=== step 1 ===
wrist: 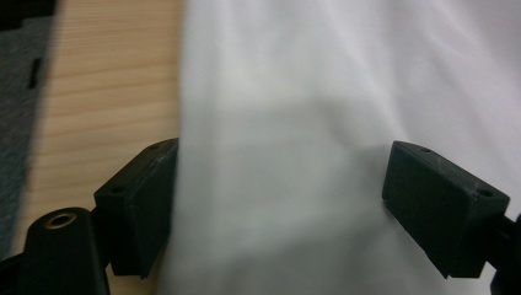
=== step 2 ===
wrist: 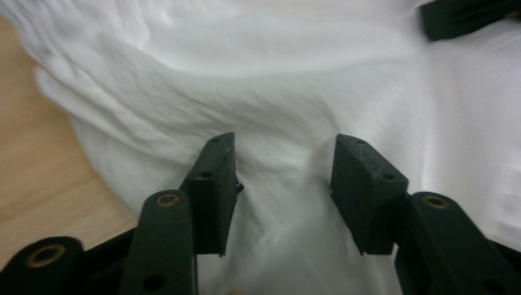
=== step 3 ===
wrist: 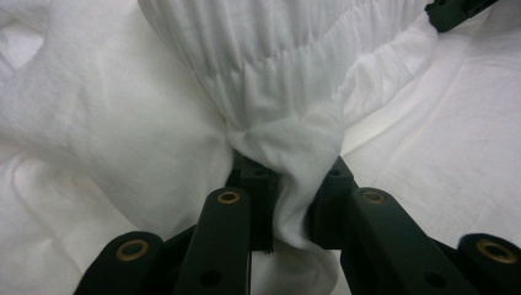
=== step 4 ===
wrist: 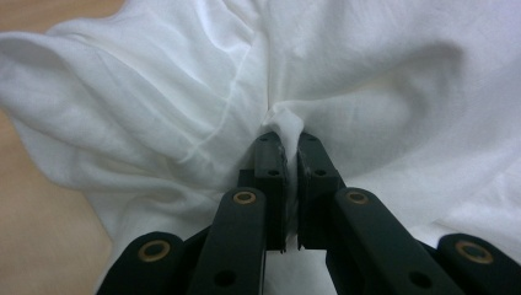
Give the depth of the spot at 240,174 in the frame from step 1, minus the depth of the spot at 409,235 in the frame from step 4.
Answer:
3.9 cm
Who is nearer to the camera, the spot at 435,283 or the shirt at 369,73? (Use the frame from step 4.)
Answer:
the spot at 435,283
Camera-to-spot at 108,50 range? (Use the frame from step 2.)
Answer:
about 13.1 cm
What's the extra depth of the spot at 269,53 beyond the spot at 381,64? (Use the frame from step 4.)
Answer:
about 2.1 cm
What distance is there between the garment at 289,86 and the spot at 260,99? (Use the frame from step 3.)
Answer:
about 1.0 cm
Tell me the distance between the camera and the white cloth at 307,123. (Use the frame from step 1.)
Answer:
about 11.3 cm
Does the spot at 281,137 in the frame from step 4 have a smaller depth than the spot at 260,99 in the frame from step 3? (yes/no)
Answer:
no
